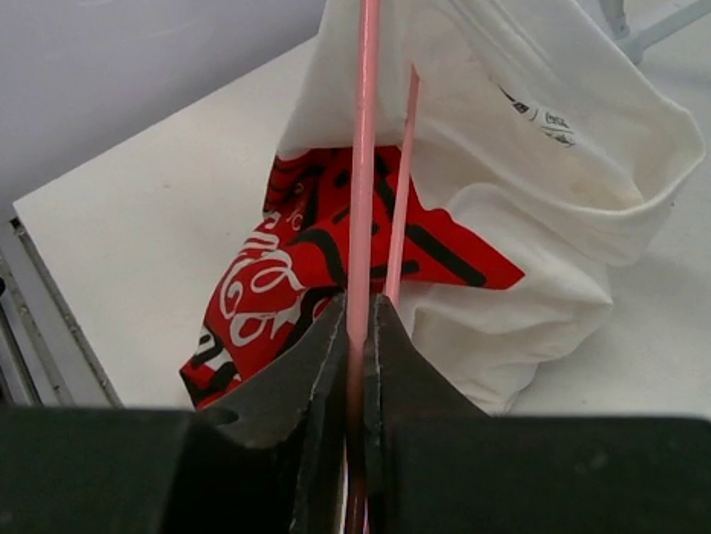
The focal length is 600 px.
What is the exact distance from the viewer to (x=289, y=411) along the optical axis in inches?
3.12

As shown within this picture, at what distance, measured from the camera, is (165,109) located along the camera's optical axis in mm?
773

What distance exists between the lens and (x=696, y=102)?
47.8 cm

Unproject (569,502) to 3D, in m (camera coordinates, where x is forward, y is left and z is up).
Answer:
(0.031, -0.011, -0.012)

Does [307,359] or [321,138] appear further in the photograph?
[321,138]

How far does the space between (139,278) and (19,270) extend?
0.172 meters

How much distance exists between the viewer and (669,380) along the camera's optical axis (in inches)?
12.27

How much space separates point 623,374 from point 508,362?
0.076 m

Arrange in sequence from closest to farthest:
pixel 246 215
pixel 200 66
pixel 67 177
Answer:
pixel 246 215, pixel 67 177, pixel 200 66

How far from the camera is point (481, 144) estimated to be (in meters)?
0.232

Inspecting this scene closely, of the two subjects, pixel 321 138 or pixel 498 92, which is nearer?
pixel 498 92

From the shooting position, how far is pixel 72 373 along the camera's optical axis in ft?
1.521

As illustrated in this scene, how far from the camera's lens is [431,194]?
24.6 cm

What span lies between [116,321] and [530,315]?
13.52 inches

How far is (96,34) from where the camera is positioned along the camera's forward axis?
691 millimetres

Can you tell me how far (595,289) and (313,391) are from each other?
0.670 feet

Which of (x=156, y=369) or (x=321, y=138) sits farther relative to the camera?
(x=156, y=369)

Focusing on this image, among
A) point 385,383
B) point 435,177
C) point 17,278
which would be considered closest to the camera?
point 385,383

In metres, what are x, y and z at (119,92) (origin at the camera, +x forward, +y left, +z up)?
(0.731, 0.286, 0.213)

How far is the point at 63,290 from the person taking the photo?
53.3 centimetres

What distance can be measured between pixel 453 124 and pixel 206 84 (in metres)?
0.638

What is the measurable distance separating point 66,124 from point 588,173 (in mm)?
656

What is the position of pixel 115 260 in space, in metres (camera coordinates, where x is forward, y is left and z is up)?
(0.545, 0.214, 0.007)
